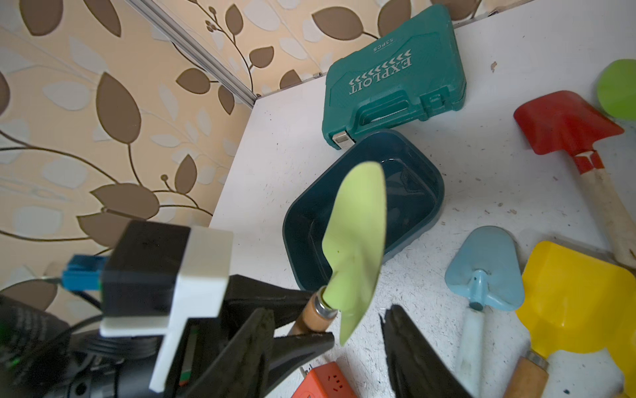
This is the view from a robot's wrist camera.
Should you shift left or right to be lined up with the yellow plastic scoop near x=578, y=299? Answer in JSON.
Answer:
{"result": "right"}
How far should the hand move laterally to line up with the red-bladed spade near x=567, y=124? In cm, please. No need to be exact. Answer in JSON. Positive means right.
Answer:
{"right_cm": 27}
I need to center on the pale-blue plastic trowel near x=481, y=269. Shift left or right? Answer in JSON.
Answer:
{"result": "right"}
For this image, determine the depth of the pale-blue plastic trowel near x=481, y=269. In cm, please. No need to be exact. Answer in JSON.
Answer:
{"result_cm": 25}
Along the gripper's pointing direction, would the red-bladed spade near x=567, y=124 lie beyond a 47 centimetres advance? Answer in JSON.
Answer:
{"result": false}
